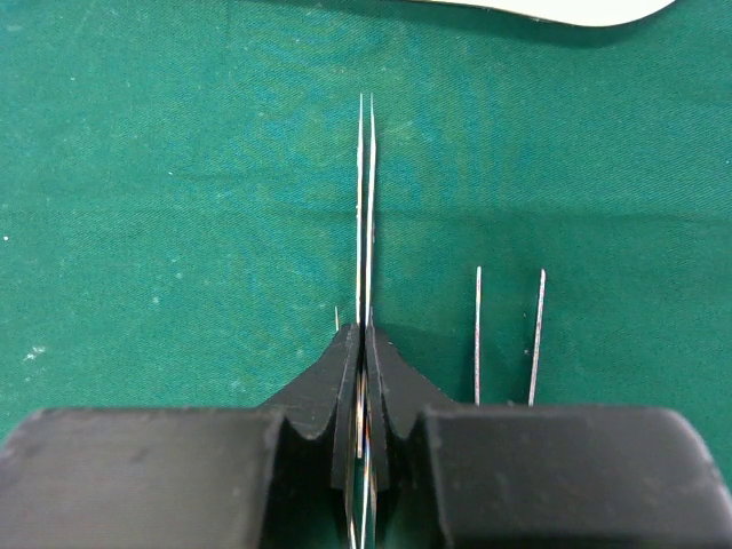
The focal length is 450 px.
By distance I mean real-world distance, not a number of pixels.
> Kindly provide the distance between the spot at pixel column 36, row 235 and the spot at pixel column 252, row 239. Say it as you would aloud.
Eighty-one millimetres.
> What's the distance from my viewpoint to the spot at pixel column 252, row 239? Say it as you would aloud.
One hundred fifty-five millimetres.
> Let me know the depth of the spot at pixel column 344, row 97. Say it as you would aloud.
One hundred forty-eight millimetres.
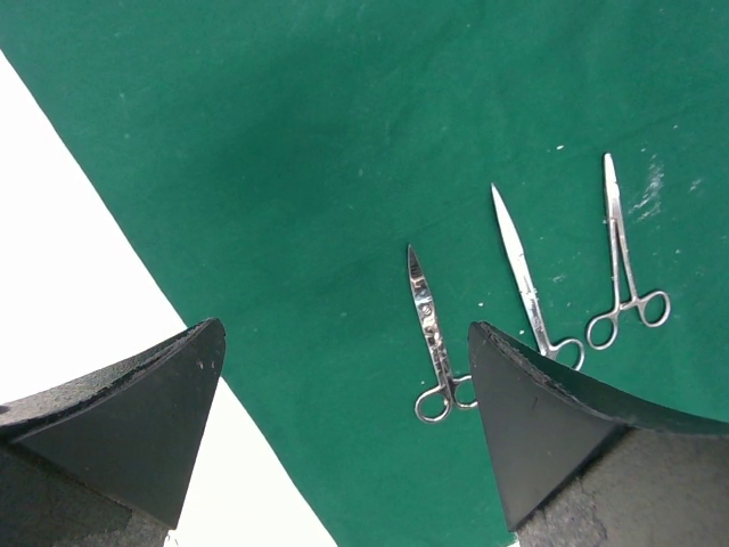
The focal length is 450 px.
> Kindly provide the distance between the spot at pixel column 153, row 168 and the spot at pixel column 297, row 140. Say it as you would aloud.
Seventy-six millimetres.
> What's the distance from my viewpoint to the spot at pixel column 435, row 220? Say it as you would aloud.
Two hundred sixty-six millimetres.
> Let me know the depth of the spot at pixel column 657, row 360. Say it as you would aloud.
Three hundred thirty-nine millimetres.
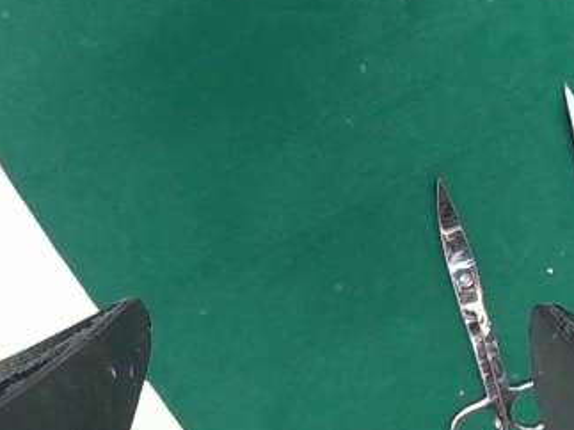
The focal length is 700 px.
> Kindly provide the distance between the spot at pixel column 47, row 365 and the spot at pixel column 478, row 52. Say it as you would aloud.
One hundred ninety-nine millimetres.
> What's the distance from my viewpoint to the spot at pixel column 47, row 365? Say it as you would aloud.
One hundred eight millimetres.
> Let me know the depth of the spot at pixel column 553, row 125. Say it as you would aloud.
Two hundred sixty-four millimetres.
